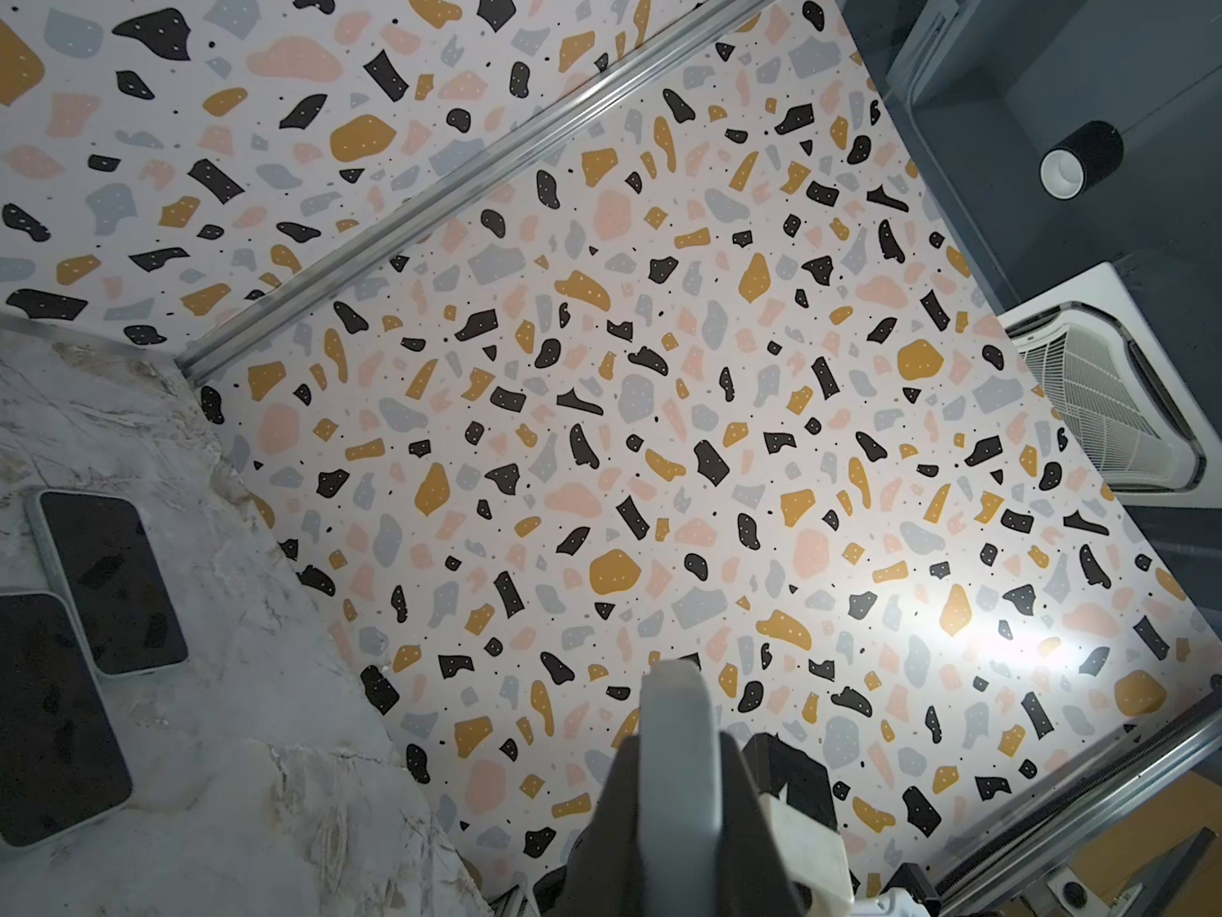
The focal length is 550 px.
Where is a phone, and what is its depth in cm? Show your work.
Position in the image: (88, 530)
Edge pixels: (74, 490), (140, 672)
Span in the image = sqrt((140 - 74)^2 + (672 - 490)^2) = 194 px
Actual span: about 15.0 cm
Depth = focal length * actual span / span in the image = 550 * 15.0 / 194 = 42.5 cm
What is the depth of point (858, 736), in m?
0.728
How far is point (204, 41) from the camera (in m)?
0.419
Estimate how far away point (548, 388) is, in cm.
73.2
